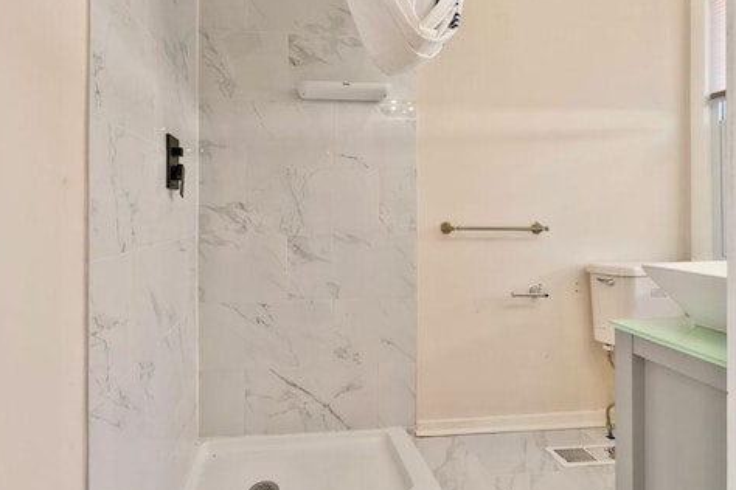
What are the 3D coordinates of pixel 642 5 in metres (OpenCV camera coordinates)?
(1.39, -1.23, 2.41)

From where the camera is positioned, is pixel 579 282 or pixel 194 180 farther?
pixel 579 282

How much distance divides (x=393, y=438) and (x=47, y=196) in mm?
1674

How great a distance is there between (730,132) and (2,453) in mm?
854

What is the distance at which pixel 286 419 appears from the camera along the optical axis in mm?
1930

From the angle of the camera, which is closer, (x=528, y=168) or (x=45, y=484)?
(x=45, y=484)

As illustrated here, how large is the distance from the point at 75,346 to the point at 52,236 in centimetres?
20

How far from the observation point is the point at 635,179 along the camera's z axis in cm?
241

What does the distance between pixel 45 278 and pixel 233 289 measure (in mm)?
1312

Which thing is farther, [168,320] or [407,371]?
[407,371]

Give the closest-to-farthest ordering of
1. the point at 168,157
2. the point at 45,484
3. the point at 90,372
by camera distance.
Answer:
the point at 45,484 → the point at 90,372 → the point at 168,157

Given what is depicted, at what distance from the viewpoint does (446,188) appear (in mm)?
2180

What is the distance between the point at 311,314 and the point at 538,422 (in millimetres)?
1280

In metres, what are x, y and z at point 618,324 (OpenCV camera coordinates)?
(0.59, 0.19, 1.10)

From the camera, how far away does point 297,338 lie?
1.94m

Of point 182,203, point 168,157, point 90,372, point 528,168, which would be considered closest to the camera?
point 90,372

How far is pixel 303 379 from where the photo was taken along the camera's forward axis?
1.95m

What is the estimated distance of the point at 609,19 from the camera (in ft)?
7.79

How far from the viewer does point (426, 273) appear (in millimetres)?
2164

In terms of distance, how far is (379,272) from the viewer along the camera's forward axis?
203 cm

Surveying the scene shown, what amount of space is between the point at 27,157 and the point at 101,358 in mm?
407

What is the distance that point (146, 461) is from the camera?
1.08m

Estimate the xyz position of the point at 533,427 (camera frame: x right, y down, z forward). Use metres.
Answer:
(0.81, 0.91, 2.27)
